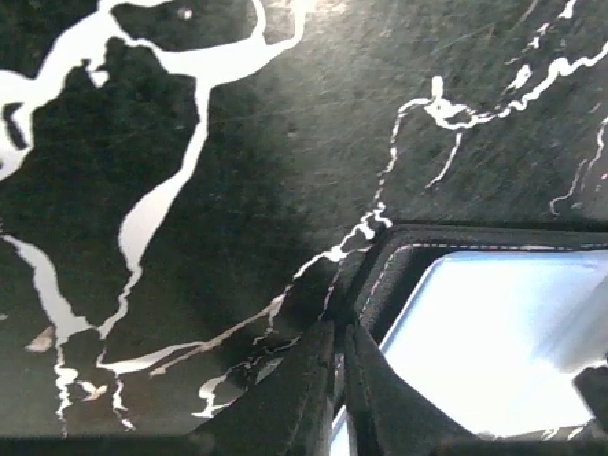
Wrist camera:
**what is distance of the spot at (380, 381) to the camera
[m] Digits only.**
0.100

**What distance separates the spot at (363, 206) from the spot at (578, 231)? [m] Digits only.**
0.068

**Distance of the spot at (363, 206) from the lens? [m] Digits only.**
0.121

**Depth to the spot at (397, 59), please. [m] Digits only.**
0.099

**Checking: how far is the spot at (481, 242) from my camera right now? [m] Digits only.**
0.137

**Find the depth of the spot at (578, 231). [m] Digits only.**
0.152

